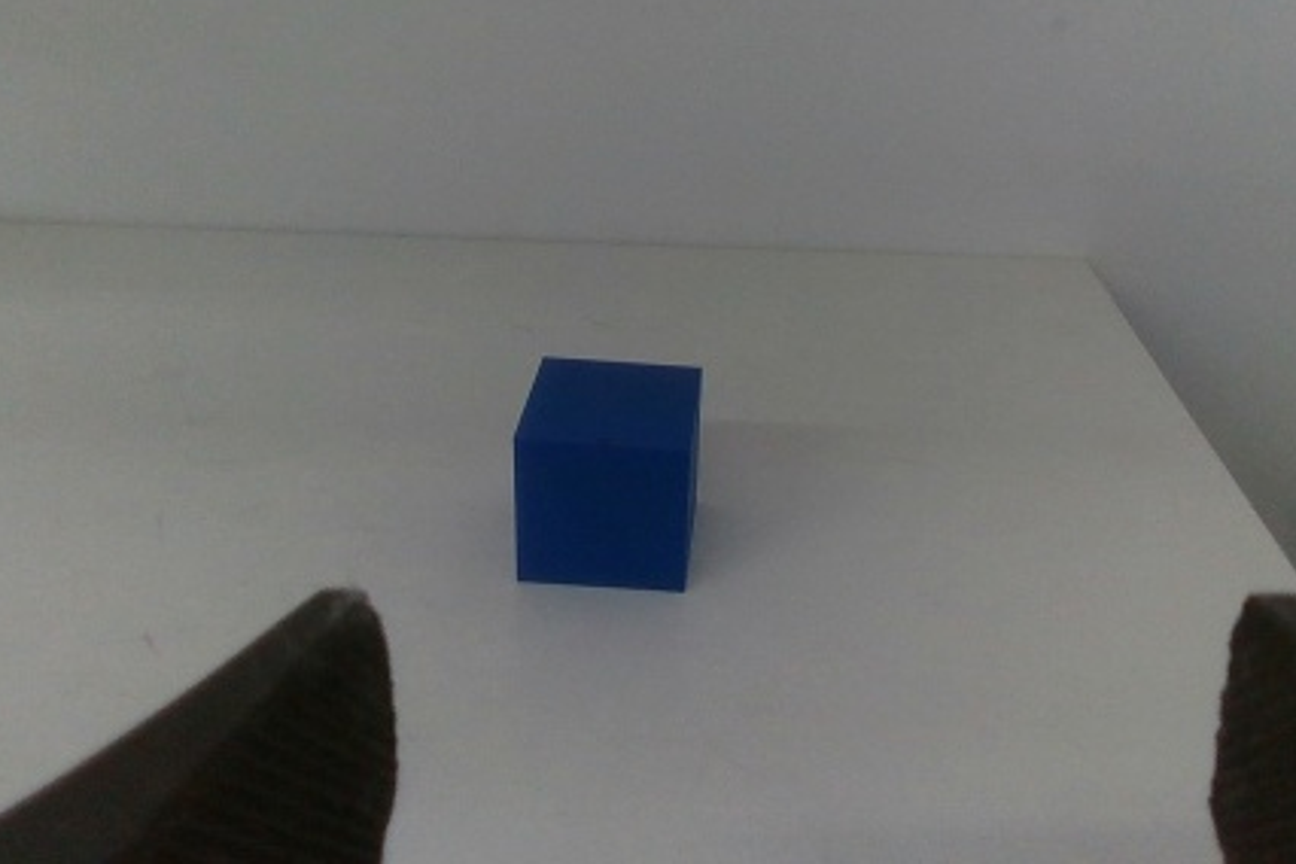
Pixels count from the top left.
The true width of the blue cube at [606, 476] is 5.2 centimeters.
